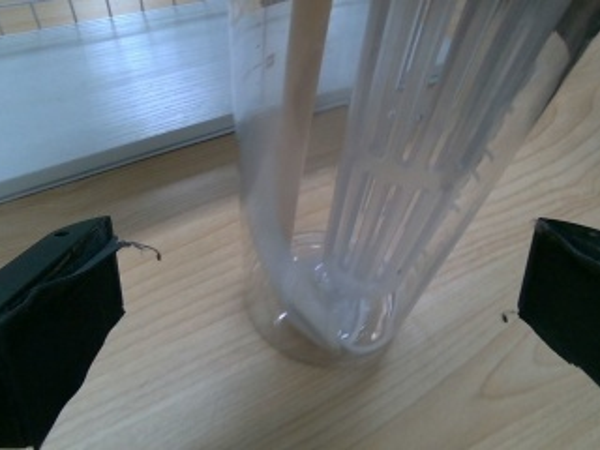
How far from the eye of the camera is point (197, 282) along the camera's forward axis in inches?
7.35

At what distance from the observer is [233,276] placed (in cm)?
19.1

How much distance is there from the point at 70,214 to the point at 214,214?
7.3 cm

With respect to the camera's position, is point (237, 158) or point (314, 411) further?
point (237, 158)

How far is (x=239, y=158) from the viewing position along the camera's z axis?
9.38 inches

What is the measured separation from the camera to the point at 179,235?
0.661 ft

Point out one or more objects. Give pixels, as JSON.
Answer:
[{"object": "cup", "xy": [349, 188]}]

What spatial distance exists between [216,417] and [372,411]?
6.0cm

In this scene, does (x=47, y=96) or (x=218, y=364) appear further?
(x=47, y=96)

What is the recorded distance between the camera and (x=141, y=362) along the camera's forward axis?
162 millimetres

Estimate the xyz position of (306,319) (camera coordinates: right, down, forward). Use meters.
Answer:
(0.002, 0.040, 0.171)

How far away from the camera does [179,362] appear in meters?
0.164

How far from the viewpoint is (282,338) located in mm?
172

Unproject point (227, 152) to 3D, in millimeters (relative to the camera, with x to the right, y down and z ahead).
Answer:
(-43, -43, 240)

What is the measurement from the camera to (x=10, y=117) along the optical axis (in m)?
0.222

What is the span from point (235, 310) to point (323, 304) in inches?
1.58

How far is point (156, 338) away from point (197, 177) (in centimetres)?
9.4
